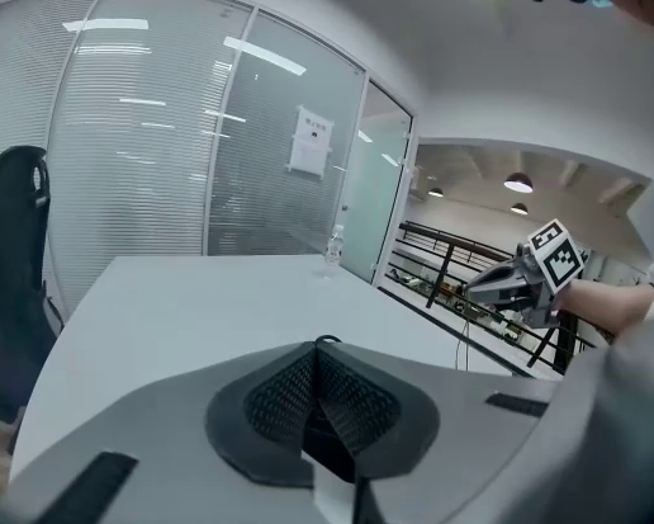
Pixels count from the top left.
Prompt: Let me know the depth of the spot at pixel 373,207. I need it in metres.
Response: 2.184

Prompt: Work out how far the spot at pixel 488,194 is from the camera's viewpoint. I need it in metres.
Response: 3.455

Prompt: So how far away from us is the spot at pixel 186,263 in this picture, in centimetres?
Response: 62.9

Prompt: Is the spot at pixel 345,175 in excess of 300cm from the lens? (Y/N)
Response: N

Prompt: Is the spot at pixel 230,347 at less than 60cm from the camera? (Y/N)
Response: Y

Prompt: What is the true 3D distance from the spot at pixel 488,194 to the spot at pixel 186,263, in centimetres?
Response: 526.7

